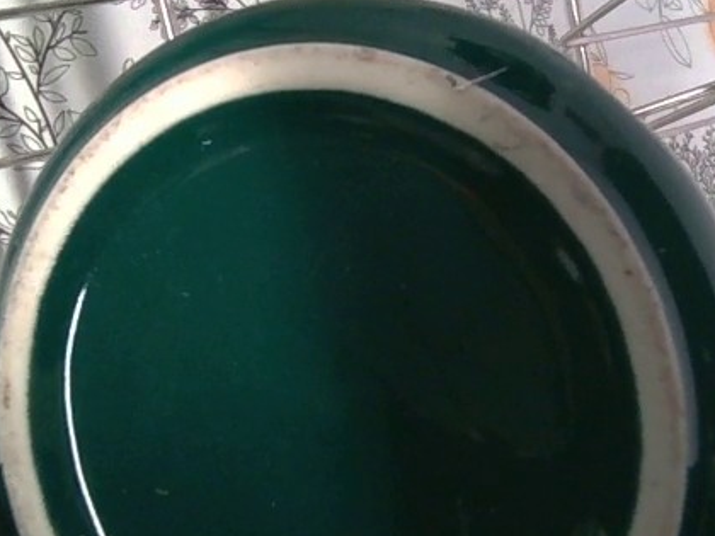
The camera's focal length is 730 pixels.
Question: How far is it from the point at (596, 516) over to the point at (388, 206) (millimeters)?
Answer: Looks like 39 mm.

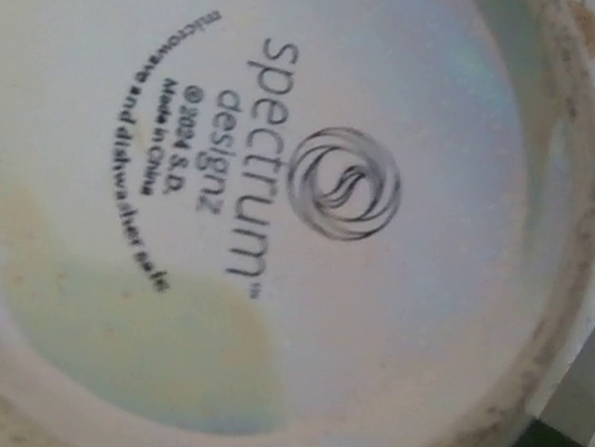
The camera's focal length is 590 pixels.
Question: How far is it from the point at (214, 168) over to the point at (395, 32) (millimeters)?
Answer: Looks like 27 mm.

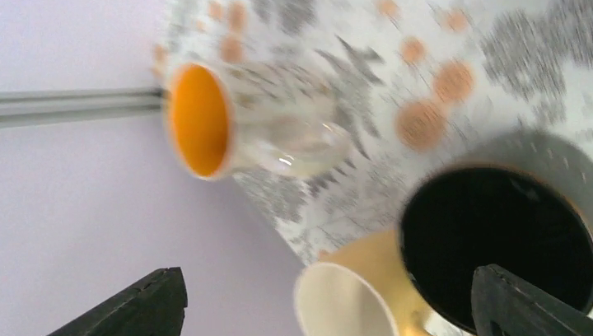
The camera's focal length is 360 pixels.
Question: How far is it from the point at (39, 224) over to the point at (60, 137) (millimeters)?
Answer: Looks like 131 mm.

